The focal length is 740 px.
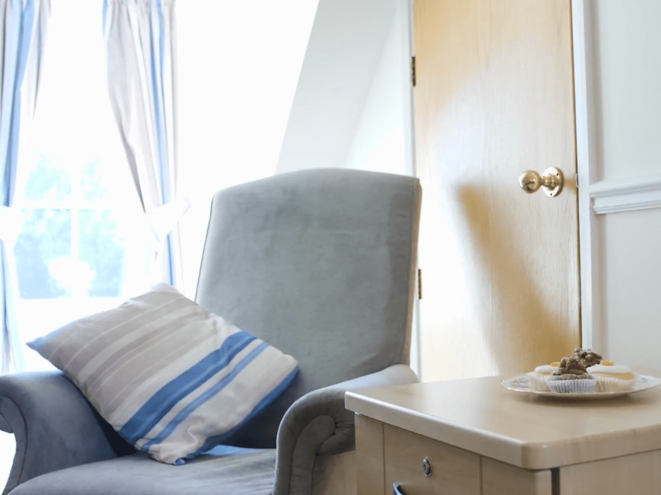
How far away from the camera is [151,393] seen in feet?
5.20

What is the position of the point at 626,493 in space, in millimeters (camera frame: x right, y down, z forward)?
(305, 254, 755)

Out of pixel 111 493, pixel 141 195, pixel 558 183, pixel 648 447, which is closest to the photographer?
pixel 648 447

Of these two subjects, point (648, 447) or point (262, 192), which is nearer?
point (648, 447)

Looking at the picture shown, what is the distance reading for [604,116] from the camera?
1469 mm

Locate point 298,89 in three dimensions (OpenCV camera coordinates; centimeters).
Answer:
(-10, -51, 239)

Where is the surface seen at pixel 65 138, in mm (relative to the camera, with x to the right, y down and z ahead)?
(-1035, -426, 2936)

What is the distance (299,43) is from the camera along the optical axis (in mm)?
3074

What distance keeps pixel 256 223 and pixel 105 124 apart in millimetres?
1304

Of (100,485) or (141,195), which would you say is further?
(141,195)

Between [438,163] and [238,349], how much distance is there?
79 centimetres

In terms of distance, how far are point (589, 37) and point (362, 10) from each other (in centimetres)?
94

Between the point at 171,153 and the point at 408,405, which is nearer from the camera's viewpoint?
the point at 408,405

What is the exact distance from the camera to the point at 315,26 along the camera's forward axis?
2268 millimetres

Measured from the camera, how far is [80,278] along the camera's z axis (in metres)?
2.95

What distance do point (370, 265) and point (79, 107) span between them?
170 cm

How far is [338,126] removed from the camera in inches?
100

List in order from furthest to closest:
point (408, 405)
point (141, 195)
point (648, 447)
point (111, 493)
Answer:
point (141, 195)
point (111, 493)
point (408, 405)
point (648, 447)

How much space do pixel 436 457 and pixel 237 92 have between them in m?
2.48

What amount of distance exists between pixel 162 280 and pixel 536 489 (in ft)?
7.45

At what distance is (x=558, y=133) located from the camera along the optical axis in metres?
1.60

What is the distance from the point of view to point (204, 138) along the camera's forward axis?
10.2ft

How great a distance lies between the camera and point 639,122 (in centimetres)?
137
